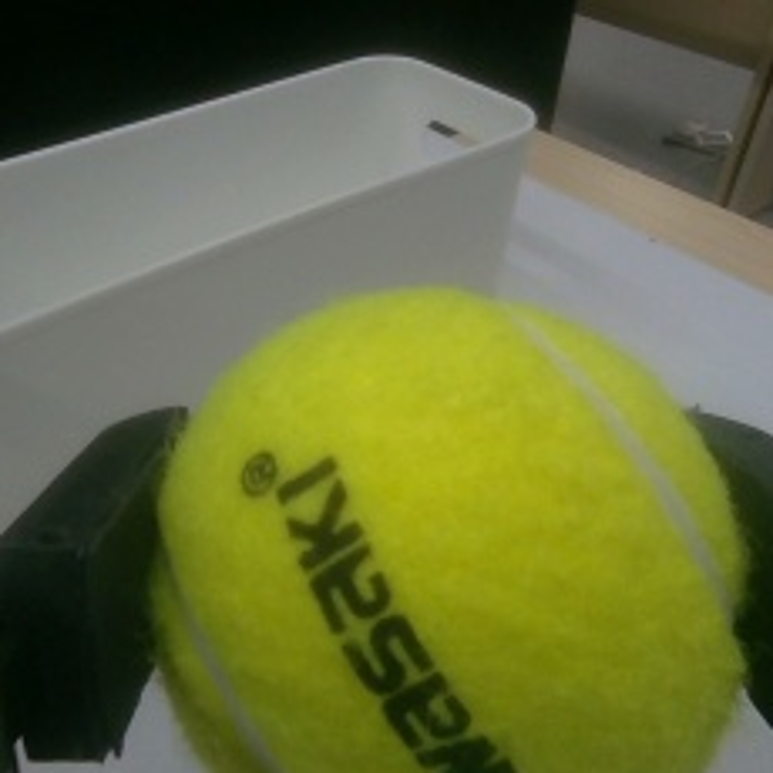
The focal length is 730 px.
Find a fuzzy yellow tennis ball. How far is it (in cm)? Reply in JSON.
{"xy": [448, 573], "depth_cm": 5.8}
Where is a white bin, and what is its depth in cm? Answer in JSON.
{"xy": [45, 243], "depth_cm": 26.8}
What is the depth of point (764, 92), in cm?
147.8
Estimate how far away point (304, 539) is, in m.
0.062
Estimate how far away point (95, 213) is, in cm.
27.5
